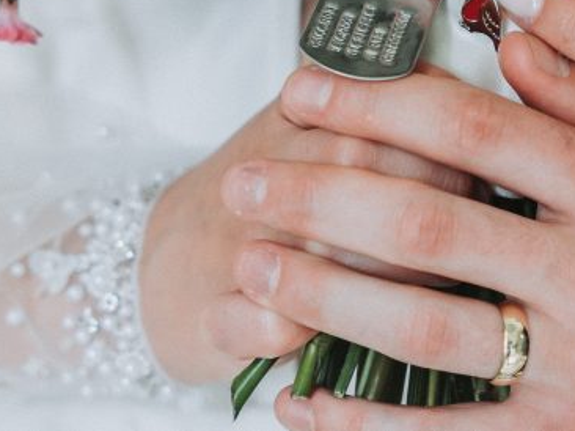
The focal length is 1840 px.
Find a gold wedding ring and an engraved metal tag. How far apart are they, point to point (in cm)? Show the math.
Gold wedding ring: pixel (512, 343), depth ≈ 49.2 cm
Engraved metal tag: pixel (371, 19), depth ≈ 50.2 cm
Gap in the image plane ≈ 9.5 cm
Depth gap = 50.2 - 49.2 = 1.0 cm
Straight-line distance = √(gap in the image plane² + depth gap²) = √(9.5² + 1.0²) = 9.6 cm
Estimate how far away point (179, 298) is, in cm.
54.9
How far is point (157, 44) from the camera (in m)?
0.622
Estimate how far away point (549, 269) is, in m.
0.490
